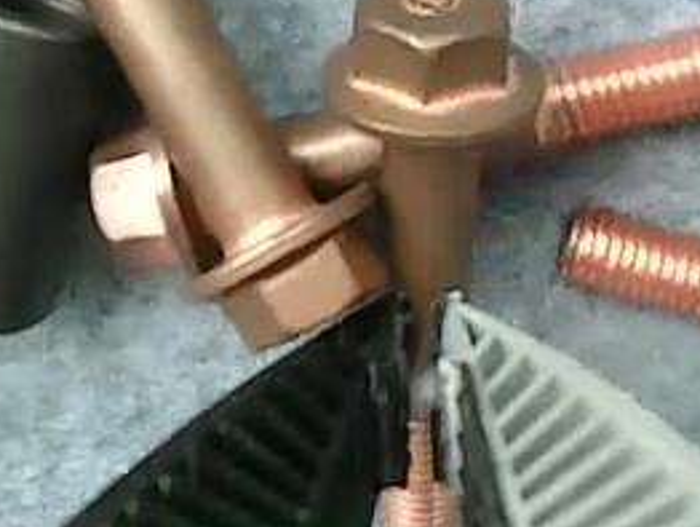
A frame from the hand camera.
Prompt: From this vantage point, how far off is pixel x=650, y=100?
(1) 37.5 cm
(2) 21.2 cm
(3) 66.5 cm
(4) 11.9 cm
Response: 4

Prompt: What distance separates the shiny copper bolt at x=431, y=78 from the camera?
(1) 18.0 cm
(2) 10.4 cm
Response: 2

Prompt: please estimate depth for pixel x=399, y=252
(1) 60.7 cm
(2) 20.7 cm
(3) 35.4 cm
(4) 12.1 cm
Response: 4

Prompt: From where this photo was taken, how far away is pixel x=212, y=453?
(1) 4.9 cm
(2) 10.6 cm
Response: 2

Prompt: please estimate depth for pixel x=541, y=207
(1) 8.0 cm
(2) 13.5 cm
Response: 2

